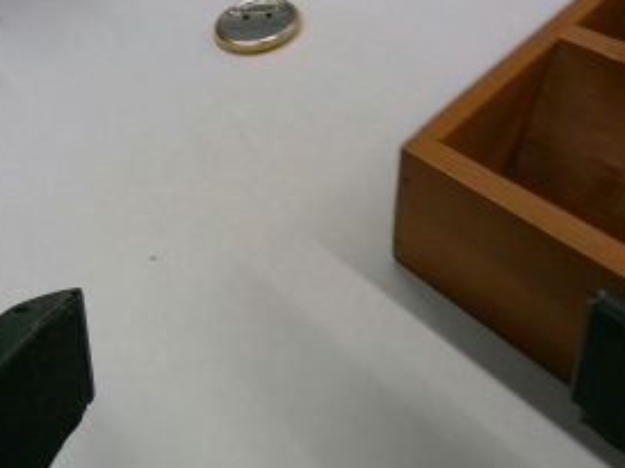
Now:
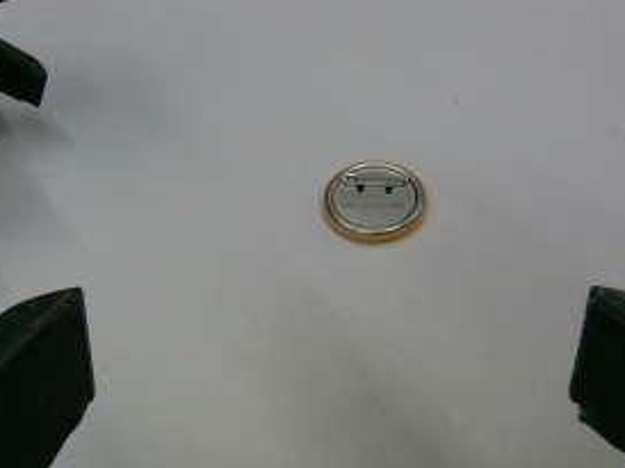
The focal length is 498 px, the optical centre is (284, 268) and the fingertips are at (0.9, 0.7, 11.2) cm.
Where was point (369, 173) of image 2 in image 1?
[252, 6]
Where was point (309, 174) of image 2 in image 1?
[201, 15]
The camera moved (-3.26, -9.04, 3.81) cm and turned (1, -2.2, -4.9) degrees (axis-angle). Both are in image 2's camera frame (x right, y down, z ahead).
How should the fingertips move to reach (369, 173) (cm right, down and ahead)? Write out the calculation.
Match in image 1: (252, 6)
Lens distortion: small
With the camera's turn undone = (252, 6) rotated by (-1, 2.2, 4.9) degrees = (293, 16)
Shift in y = 16 − 173 = -157 px
Pixels from centre = 16 − 268 = -252 px
Depth = (focal length × move down − pixels from centre × move ahead) / shift = (498 × (-9.04) − (-252) × 3.81) / (-157) = (-4501.92 − (-960.12)) / (-157) = -3541.8 / (-157) = 22.6 cm
Right of the camera = (x − centre x) × depth / focal length = (369 − 284) × 22.6 / 498 = 3.9 cm
Down from the camera = (y − centre y) × depth / focal length = (173 − 268) × 22.6 / 498 = -4.3 cm
Offset = (right, down, depth) − fingertips = (3.9, -4.3, 22.6) − (0.9, 0.7, 11.2) = (3.0, -5.0, 11.4) cm
If I closed now, would that point be between the fingertips? no
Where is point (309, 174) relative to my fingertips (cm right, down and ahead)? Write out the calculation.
Match in image 1: (201, 15)
Lens distortion: small
With the camera's turn undone = (201, 15) rotated by (-1, 2.2, 4.9) degrees = (242, 22)
Shift in y = 22 − 174 = -152 px
Pixels from centre = 22 − 268 = -246 px
Depth = (focal length × move down − pixels from centre × move ahead) / shift = (498 × (-9.04) − (-246) × 3.81) / (-152) = (-4501.92 − (-937.26)) / (-152) = -3564.66 / (-152) = 23.5 cm
Right of the camera = (x − centre x) × depth / focal length = (309 − 284) × 23.5 / 498 = 1.2 cm
Down from the camera = (y − centre y) × depth / focal length = (174 − 268) × 23.5 / 498 = -4.4 cm
Offset = (right, down, depth) − fingertips = (1.2, -4.4, 23.5) − (0.9, 0.7, 11.2) = (0.3, -5.1, 12.3) cm
If I closed now, would that point be between the fingertips? no
